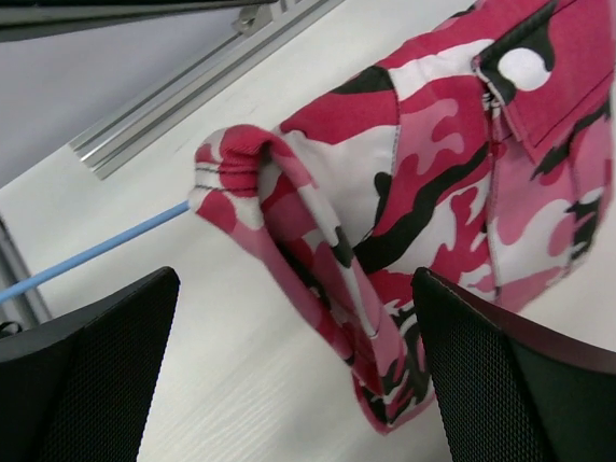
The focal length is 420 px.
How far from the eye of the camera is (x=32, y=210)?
0.479 meters

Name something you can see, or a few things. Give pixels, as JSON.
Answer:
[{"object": "trousers", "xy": [434, 183]}]

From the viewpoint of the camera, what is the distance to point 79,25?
10.6cm

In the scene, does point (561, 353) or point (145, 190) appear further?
point (145, 190)

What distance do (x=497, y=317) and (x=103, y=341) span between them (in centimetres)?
9.2

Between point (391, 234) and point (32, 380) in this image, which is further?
point (391, 234)

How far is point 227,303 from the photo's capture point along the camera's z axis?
0.391 meters

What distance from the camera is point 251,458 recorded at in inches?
12.75

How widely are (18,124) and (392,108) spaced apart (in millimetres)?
493

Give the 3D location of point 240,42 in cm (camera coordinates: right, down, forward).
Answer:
(-8.4, -23.4, 51.8)

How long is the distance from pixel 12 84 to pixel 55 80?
0.146 feet

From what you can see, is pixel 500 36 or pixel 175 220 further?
pixel 175 220

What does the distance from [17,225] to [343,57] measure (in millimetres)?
440

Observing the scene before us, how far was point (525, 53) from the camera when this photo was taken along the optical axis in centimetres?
20.8

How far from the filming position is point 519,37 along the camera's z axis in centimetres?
20.5

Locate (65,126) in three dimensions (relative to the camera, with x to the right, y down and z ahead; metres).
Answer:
(-0.312, -0.134, 0.528)

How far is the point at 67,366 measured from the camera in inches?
3.15

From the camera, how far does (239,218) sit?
15.6cm
